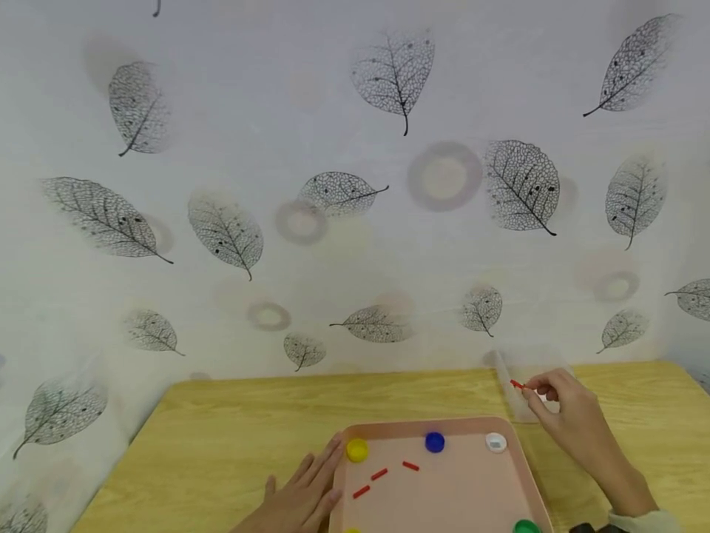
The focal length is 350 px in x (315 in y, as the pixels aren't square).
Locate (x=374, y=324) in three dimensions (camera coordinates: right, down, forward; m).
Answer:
(0.036, 0.112, 0.611)

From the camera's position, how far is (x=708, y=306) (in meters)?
0.556

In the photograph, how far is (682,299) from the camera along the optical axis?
22.19 inches

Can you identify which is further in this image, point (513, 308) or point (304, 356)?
point (304, 356)

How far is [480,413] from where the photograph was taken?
0.578 metres

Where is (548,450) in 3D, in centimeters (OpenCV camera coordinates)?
(29.3, 30.9, 50.6)

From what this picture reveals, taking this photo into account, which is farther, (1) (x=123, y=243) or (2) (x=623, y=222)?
(1) (x=123, y=243)

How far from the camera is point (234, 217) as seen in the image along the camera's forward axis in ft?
1.651

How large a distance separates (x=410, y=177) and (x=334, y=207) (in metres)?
0.113

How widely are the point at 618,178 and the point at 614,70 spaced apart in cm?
14.8

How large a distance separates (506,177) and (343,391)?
503 millimetres

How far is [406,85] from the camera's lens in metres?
0.397

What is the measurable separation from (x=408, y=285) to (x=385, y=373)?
0.253 meters

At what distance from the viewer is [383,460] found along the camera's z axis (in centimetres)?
53.3

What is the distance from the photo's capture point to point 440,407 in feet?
1.965

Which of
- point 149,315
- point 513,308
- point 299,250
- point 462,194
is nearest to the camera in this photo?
point 462,194

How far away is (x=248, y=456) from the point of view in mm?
579

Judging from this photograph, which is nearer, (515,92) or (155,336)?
(515,92)

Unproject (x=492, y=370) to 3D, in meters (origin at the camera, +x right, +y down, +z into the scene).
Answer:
(0.270, 0.226, 0.667)

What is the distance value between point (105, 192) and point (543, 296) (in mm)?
684

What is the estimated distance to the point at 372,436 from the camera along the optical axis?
555 millimetres

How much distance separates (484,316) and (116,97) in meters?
0.612

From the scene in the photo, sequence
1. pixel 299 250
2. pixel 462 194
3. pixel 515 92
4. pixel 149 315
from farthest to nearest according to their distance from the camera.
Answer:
1. pixel 149 315
2. pixel 299 250
3. pixel 462 194
4. pixel 515 92
